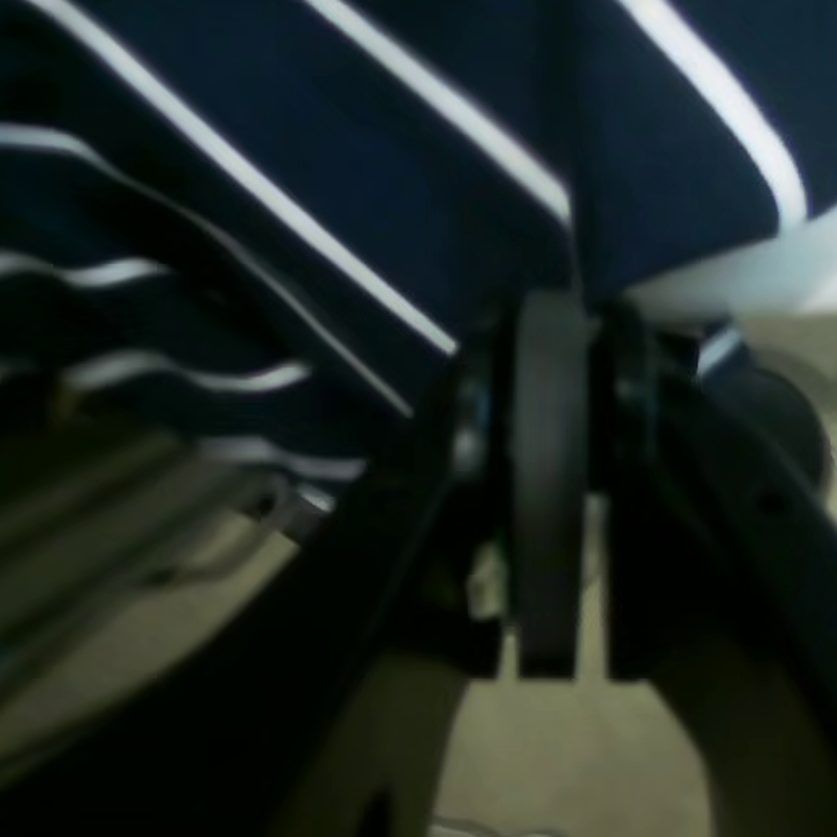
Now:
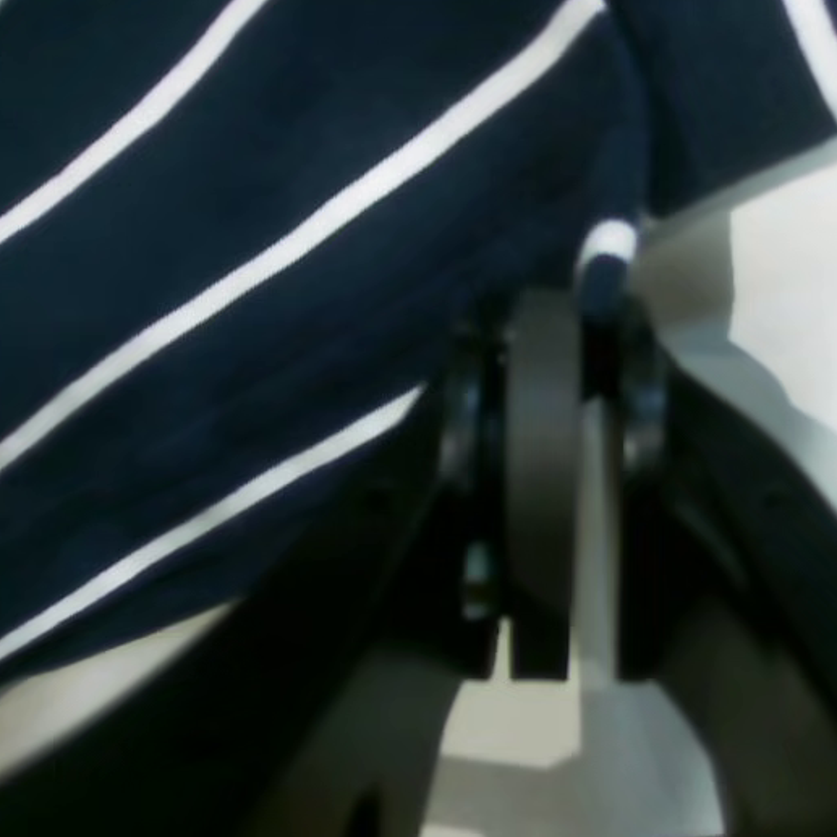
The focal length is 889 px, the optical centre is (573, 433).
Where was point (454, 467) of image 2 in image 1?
on the gripper
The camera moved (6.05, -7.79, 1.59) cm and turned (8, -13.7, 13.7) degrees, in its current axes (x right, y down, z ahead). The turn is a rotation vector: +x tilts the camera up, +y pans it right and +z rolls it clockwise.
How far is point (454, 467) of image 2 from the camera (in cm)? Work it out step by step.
In image 1: it moves with the camera, so can't triangulate
Depth by eye ≈ 8.8 cm
